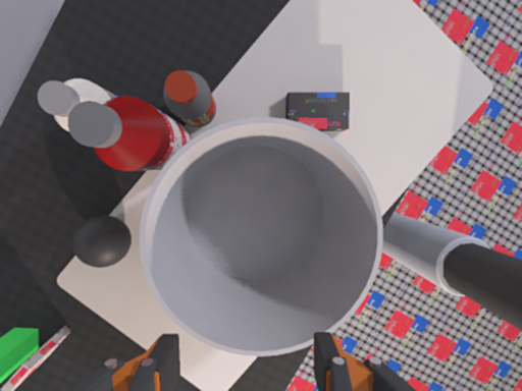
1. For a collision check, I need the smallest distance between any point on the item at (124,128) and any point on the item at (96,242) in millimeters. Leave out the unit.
81
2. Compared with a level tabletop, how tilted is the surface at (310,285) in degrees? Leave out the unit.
86
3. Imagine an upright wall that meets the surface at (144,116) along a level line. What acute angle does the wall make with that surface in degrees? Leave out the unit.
25
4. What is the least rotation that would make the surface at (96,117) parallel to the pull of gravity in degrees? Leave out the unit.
90
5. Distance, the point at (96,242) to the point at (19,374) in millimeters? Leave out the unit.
173
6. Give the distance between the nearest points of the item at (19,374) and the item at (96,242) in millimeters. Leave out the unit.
118
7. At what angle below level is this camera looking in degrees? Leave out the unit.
83
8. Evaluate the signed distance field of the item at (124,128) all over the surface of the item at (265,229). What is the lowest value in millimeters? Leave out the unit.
11
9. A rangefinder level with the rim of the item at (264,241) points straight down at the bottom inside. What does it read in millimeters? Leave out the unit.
150
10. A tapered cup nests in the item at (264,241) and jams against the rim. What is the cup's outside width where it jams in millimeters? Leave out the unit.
211
